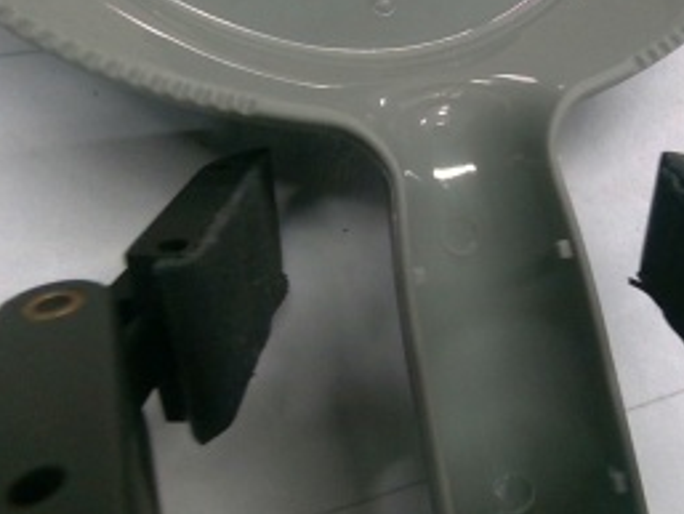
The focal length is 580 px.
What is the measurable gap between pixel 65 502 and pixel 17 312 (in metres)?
0.029

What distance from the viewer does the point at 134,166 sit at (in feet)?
0.361

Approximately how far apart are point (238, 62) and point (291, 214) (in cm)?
2.8

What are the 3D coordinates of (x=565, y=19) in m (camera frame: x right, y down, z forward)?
(0.046, -0.049, 0.113)

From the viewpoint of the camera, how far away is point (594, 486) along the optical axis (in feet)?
0.263

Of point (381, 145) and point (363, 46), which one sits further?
point (363, 46)

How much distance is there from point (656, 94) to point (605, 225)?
3.3 centimetres

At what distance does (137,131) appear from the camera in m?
0.111

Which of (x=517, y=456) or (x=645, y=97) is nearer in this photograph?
(x=517, y=456)

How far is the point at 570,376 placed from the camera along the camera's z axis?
3.31 inches

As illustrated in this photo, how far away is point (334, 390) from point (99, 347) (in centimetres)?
5.3

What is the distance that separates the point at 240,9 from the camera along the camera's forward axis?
114 mm

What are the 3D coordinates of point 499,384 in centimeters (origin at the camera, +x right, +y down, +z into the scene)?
(2.5, 2.0, 8.8)

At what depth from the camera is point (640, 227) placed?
118mm

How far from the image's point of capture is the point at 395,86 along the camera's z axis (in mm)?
100

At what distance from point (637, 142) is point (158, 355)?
4.13 inches

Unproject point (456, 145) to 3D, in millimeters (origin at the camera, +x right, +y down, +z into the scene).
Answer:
(19, -18, 92)

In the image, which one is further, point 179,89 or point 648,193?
point 648,193

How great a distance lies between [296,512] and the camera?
107mm

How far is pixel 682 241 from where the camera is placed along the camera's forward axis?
8.1 cm
